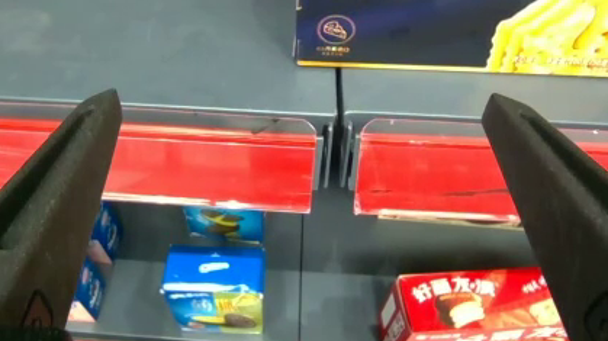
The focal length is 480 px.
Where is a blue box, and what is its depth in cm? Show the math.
Position in the image: (214, 274)
Endpoints: (161, 287), (263, 291)
Apparent size = √((263 − 161)² + (291 − 287)²) = 102 px
Real size ≈ 9.6 cm
Distance from the camera = focal length × real size / apparent size = 480 × 9.6 / 102 = 45.2 cm
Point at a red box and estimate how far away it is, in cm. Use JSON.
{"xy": [469, 315], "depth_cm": 44.5}
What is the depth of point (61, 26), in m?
0.26
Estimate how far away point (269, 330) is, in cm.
53.6
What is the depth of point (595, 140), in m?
0.21
